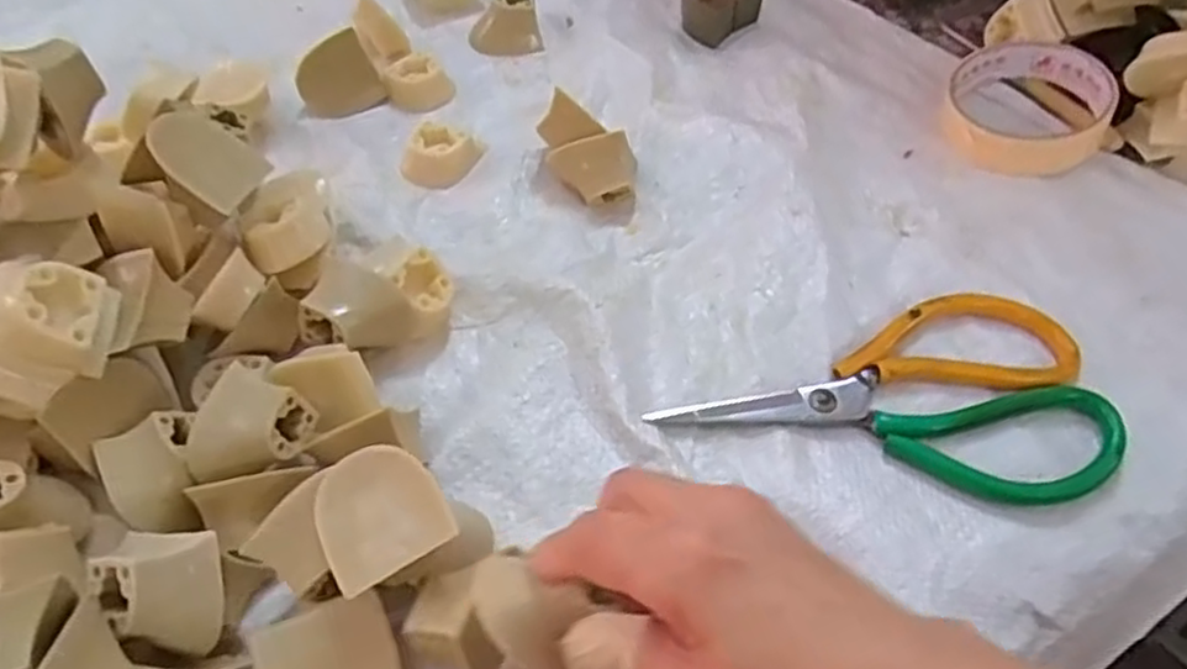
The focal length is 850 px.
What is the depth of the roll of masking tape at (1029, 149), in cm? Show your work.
Endpoints: (941, 105), (1117, 105)
True span ≈ 9.7 cm
Span in the image = 1117 - 941 = 176 px
Distance = focal length × true span / span in the image = 850 × 9.7 / 176 = 46.8 cm
